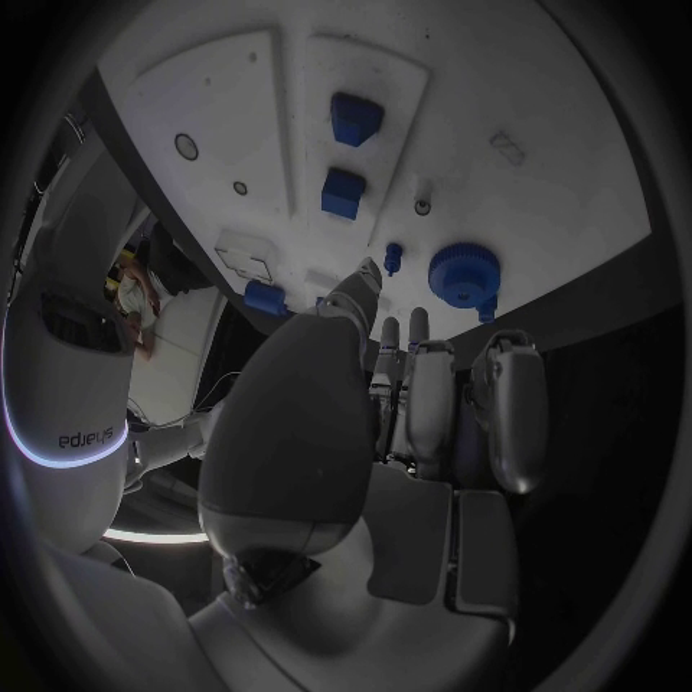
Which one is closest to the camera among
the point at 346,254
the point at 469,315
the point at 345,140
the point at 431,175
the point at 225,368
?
the point at 345,140

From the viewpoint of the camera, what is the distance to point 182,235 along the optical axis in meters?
0.221

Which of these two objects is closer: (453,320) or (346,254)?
(346,254)

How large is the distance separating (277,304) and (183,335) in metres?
1.669

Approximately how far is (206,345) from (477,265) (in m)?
1.816

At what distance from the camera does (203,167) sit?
0.101 metres

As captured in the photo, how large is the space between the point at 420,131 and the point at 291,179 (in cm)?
8.7

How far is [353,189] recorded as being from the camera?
0.097 metres

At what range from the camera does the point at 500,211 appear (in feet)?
0.297

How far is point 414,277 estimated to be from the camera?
0.593 ft

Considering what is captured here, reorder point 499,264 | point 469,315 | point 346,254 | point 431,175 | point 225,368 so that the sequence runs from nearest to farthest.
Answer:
point 431,175
point 499,264
point 346,254
point 469,315
point 225,368

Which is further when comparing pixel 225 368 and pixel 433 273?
pixel 225 368

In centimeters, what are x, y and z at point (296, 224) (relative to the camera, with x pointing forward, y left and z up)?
(15.9, 4.7, 8.7)

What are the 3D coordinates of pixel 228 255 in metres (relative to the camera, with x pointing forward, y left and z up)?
(0.192, 0.138, 0.084)

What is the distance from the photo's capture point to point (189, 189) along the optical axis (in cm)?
12.0

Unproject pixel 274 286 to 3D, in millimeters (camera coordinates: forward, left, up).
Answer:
(286, 115, 76)

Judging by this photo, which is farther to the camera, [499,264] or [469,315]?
[469,315]

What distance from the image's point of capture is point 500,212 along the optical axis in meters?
0.091

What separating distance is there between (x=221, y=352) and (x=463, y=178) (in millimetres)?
1759

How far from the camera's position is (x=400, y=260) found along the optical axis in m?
0.149

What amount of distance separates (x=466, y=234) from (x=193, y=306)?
1.901 meters

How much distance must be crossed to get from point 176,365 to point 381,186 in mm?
1912

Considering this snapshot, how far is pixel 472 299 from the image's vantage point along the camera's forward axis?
0.145 meters
